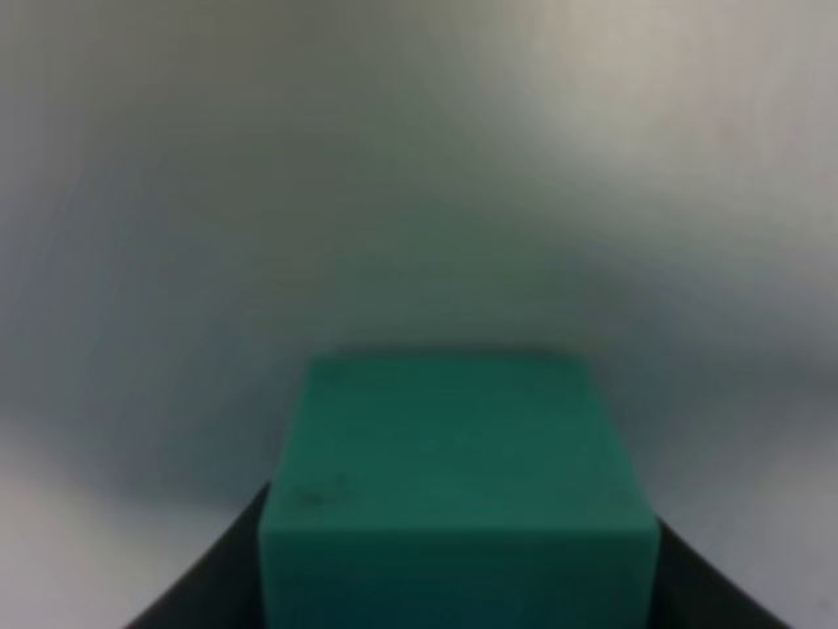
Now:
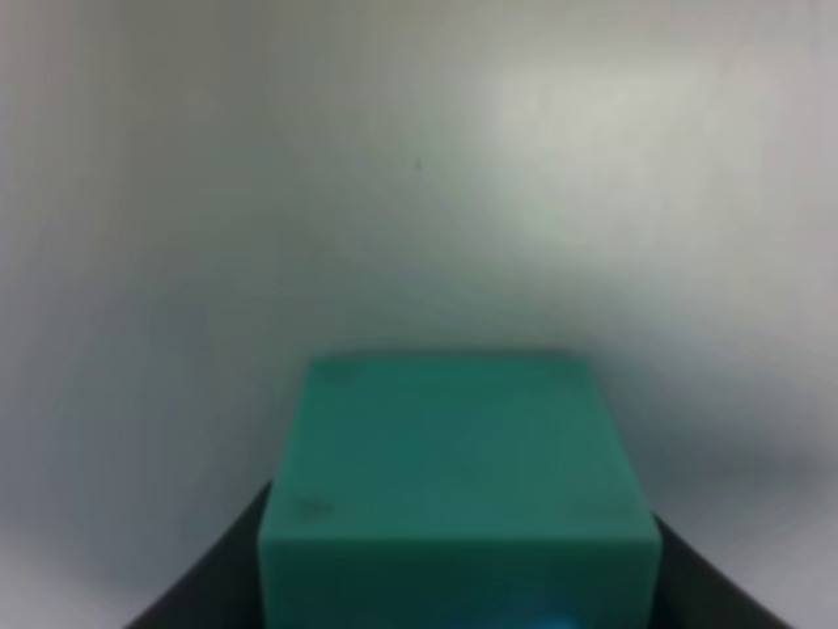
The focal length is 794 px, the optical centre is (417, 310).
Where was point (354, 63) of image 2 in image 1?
out of view
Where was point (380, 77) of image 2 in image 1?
out of view
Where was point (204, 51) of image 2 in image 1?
out of view
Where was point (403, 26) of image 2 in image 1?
out of view
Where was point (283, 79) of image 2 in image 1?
out of view
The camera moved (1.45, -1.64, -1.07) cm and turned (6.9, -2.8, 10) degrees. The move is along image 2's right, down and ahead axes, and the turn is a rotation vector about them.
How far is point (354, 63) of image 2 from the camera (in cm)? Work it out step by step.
Match in image 1: out of view, so can't triangulate
Depth ≈ 9.7 cm
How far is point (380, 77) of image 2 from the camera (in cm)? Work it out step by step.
Match in image 1: out of view, so can't triangulate
Depth ≈ 9.7 cm
